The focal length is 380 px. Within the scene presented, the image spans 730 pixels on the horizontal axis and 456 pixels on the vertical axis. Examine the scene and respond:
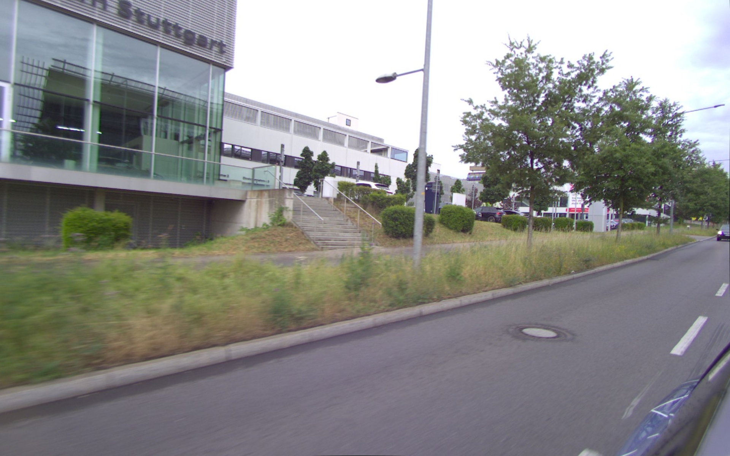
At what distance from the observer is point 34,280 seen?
4.25m

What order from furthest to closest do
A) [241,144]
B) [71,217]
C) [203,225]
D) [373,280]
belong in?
[241,144]
[203,225]
[71,217]
[373,280]

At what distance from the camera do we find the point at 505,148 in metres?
13.9

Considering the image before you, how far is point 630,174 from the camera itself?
2186 cm

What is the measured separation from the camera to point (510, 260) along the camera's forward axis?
34.5ft

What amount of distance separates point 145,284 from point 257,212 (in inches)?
429

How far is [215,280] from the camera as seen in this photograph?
254 inches

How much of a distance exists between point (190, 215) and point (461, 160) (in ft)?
44.0

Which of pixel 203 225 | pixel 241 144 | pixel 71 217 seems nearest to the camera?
pixel 71 217

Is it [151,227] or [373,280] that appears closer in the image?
[373,280]

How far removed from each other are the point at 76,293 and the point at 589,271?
42.9 ft

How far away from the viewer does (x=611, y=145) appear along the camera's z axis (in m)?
19.9

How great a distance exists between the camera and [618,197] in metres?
22.3

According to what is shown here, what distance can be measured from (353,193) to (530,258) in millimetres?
10338

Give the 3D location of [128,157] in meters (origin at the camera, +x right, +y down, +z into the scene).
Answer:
(-8.45, -2.31, 13.78)

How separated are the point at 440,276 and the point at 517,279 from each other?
203cm

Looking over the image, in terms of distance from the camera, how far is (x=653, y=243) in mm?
21233

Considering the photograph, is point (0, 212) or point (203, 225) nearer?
point (0, 212)

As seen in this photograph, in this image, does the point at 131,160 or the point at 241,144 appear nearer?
the point at 131,160

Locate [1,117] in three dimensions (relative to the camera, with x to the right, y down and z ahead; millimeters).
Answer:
(-13537, -3858, 14253)

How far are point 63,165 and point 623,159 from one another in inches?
988

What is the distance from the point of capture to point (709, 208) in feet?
181

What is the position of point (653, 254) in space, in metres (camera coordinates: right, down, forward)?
(14.52, 1.45, 18.68)
